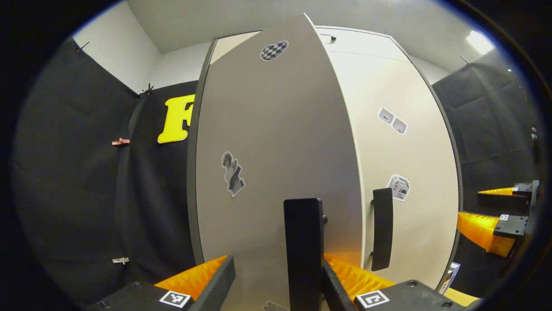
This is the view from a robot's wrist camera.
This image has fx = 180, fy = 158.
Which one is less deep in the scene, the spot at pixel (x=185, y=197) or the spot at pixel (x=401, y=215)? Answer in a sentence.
Weighing the spot at pixel (x=185, y=197) against the spot at pixel (x=401, y=215) for camera distance, the nearer is the spot at pixel (x=401, y=215).
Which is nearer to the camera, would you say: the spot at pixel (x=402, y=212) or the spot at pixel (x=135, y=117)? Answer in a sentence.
Out of the spot at pixel (x=402, y=212) and the spot at pixel (x=135, y=117), closest to the camera is the spot at pixel (x=402, y=212).
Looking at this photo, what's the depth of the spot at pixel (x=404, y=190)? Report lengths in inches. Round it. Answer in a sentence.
The spot at pixel (x=404, y=190) lies at roughly 9 inches from the camera.
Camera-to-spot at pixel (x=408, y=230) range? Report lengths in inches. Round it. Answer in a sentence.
Along the camera's viewing axis, the spot at pixel (x=408, y=230) is 8 inches out.
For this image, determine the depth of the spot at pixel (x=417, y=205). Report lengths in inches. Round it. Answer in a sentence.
From the viewpoint of this photo, the spot at pixel (x=417, y=205) is 8 inches away.
